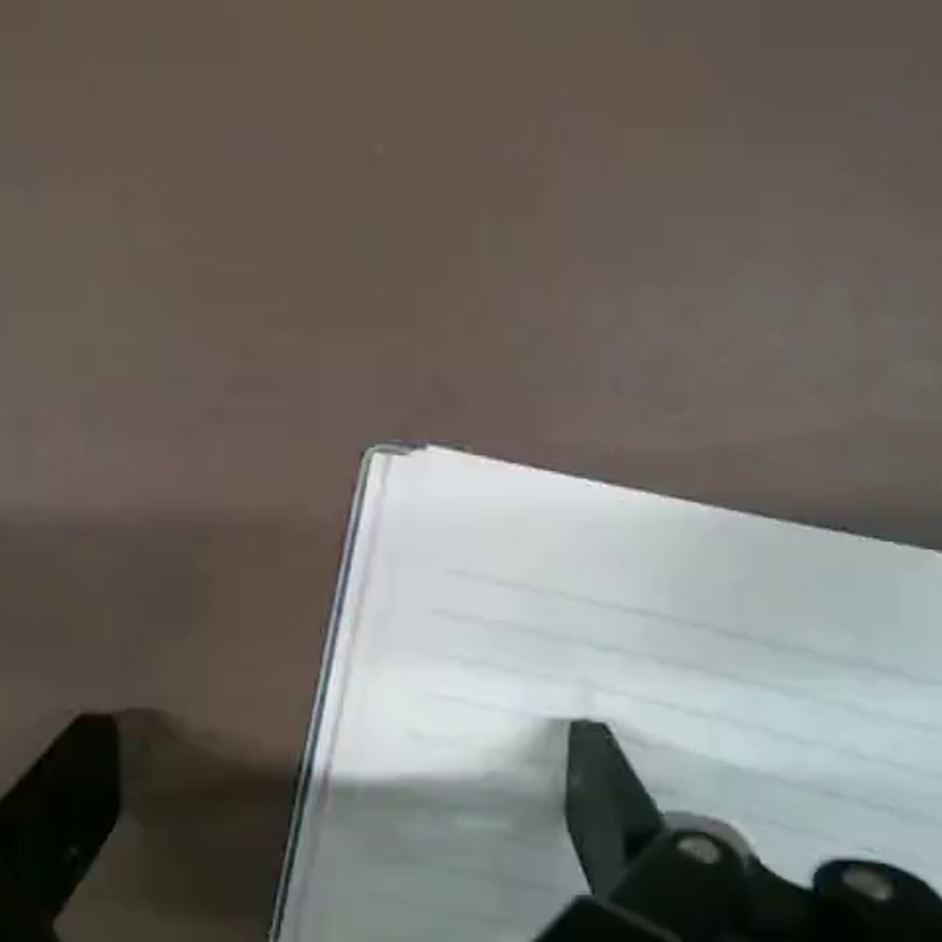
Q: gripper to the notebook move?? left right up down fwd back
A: 8.5 centimetres right; 1.5 centimetres up; 1.3 centimetres back.
